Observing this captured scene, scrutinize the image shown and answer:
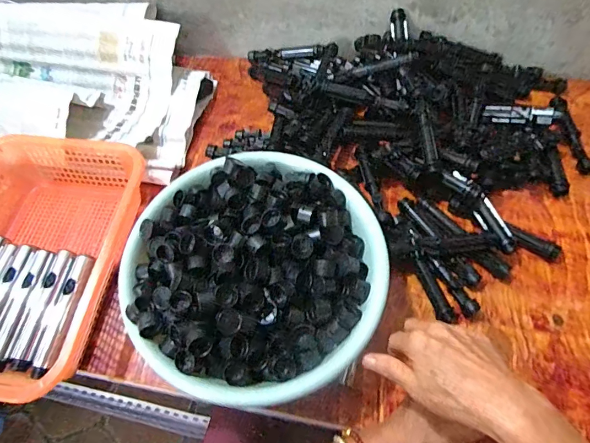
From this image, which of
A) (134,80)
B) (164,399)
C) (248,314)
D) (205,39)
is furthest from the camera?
(164,399)

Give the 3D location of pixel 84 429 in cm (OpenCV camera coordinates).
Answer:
(-57.2, 56.0, 108.0)

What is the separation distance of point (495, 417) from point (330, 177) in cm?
30.3

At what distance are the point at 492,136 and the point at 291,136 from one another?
0.300 metres

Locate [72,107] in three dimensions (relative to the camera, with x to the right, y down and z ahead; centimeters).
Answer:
(-33.9, -17.3, 58.4)

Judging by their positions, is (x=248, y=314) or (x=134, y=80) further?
(x=134, y=80)

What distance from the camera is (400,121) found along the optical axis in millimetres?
644

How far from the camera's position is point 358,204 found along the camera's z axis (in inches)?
19.70

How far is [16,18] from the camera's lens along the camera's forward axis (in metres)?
0.673

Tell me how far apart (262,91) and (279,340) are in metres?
0.465

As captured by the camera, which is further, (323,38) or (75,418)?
(75,418)

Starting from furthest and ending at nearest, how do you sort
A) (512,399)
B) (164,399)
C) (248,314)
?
(164,399)
(248,314)
(512,399)

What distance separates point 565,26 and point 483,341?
57.5 cm

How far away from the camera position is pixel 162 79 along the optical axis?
0.668 meters

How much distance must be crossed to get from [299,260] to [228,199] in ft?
0.379

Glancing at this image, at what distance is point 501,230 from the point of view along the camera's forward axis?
54.7cm

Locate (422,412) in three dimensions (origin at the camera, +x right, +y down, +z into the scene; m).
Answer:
(0.121, 0.183, 0.404)

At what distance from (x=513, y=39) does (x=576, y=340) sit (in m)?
0.476

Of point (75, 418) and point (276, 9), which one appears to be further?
point (75, 418)

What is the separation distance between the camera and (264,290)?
444 millimetres

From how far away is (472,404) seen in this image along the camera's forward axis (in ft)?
1.025

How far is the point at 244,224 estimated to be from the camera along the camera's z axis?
1.564 feet

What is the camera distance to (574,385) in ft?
1.603
